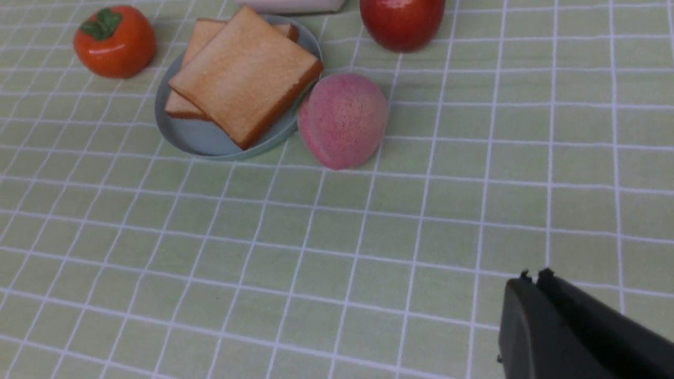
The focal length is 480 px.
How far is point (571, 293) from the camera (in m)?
0.098
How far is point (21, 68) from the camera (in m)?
0.650
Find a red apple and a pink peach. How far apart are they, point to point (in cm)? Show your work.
Red apple: pixel (401, 21), depth ≈ 43.4 cm
Pink peach: pixel (343, 112), depth ≈ 38.1 cm
Difference in the image plane ≈ 10.5 cm
Depth difference = 43.4 − 38.1 = 5.3 cm
Straight-line distance = √(difference in the image plane² + depth difference²) = √(10.5² + 5.3²) = 11.8 cm
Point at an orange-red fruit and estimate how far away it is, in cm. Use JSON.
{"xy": [113, 41], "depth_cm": 52.9}
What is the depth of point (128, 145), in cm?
52.1
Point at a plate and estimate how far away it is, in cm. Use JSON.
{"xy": [195, 136], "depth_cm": 49.5}
